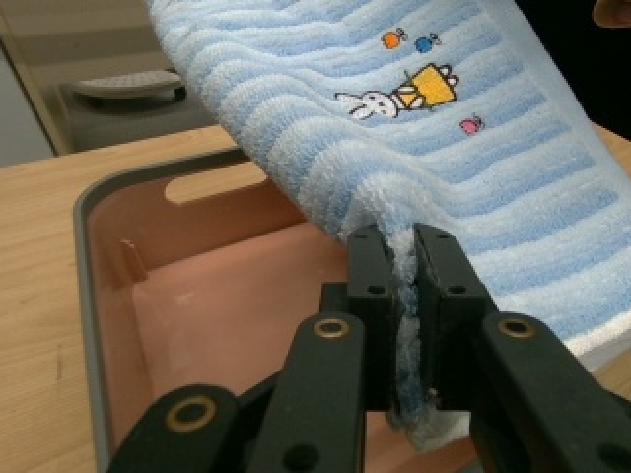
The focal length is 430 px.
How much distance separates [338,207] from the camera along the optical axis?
125 millimetres

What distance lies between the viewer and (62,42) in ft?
4.027

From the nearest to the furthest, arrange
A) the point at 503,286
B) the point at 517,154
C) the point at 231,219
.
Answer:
the point at 503,286, the point at 517,154, the point at 231,219

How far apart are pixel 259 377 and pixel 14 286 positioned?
0.214m

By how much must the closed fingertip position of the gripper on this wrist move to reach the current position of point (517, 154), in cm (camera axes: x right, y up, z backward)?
(6.4, 4.2, -5.9)

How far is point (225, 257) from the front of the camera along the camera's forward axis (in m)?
0.368

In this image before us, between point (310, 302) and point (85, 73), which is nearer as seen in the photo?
point (310, 302)

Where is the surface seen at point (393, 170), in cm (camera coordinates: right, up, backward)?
(2.4, 2.0, -12.7)

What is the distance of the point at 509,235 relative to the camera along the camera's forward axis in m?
0.157

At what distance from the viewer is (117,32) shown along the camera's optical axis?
1.274m

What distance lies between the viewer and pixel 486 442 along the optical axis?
2.74 inches

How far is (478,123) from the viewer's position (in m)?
0.180

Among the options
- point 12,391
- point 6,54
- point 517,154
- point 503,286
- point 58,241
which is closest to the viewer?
point 503,286

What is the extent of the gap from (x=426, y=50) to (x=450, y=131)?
0.048 meters

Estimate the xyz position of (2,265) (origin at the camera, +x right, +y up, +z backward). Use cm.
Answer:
(-25.3, -2.3, -36.9)

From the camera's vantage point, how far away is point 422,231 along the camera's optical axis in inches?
4.07

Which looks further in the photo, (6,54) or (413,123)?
(6,54)

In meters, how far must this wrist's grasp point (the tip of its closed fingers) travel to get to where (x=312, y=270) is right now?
0.244

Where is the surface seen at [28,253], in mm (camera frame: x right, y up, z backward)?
(-239, -14, -379)

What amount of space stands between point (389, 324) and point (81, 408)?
0.269 metres

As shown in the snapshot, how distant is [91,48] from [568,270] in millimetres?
1442

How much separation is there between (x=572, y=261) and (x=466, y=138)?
2.57 inches

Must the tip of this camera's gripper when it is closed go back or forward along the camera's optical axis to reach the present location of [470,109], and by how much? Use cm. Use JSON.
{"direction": "forward", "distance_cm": 7.1}

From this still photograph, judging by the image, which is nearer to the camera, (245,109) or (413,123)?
(245,109)

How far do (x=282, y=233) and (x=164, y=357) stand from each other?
5.65 inches

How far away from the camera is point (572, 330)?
12.8cm

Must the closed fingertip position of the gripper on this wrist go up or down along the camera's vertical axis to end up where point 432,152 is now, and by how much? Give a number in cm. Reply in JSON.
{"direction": "up", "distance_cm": 4.2}
